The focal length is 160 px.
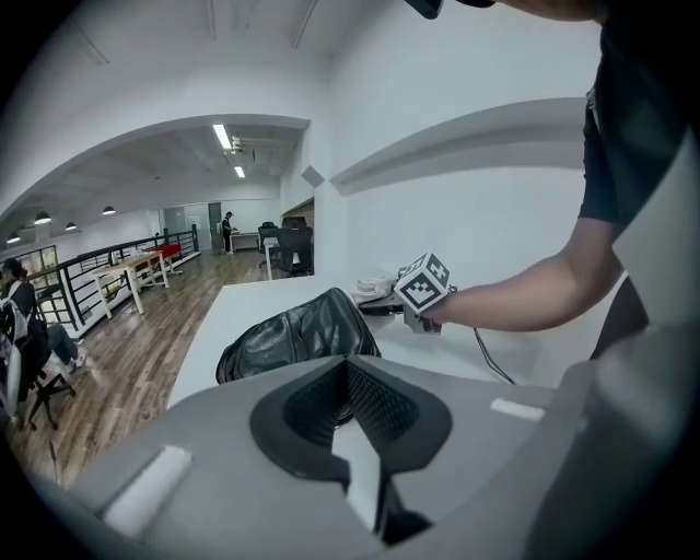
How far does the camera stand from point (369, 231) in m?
1.255

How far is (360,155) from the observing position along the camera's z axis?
37.08 inches

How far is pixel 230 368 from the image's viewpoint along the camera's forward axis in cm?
27.1

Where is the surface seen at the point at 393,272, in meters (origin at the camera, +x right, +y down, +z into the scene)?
(0.324, -0.025, 1.057)

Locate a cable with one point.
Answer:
[494, 365]

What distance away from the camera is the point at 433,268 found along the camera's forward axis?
0.253 metres

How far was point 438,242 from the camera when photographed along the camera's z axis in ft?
2.416

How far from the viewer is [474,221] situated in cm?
56.0

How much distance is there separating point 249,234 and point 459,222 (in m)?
6.016

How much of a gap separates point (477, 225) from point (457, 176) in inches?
9.49

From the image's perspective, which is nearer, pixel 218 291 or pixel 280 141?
pixel 218 291

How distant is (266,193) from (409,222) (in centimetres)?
574.0

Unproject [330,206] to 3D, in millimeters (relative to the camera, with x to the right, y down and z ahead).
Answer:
(-127, -692, 1541)

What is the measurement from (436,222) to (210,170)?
22.201 feet

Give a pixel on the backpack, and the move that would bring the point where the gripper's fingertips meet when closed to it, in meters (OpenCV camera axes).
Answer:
(294, 334), offset (-0.120, 0.079, 0.250)

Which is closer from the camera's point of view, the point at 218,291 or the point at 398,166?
the point at 398,166

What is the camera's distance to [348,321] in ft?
0.935

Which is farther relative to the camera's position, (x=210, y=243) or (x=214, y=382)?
(x=210, y=243)

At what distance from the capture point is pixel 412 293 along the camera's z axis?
0.878 ft
